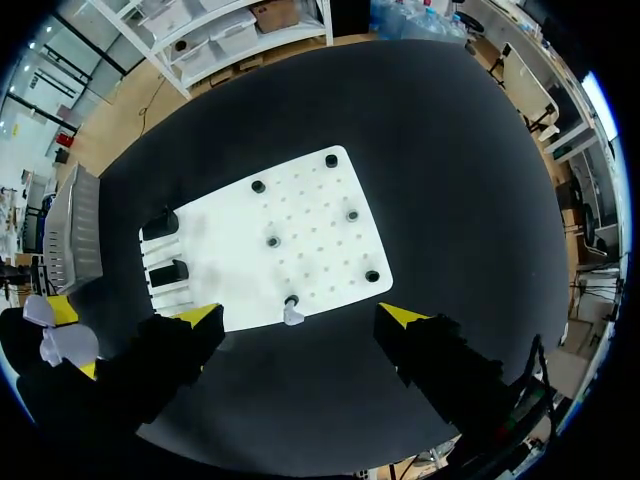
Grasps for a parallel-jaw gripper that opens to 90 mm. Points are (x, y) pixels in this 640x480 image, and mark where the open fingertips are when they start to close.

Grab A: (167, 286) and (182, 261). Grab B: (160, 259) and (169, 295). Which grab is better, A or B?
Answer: B

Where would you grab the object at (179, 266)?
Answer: [[171, 257], [178, 291]]

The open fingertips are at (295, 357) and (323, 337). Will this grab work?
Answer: No

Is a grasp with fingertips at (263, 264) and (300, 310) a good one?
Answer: No

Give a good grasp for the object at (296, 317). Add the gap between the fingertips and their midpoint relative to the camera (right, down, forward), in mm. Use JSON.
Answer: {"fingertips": [[279, 317], [309, 297]], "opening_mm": 36, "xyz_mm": [-12, 71, 191]}

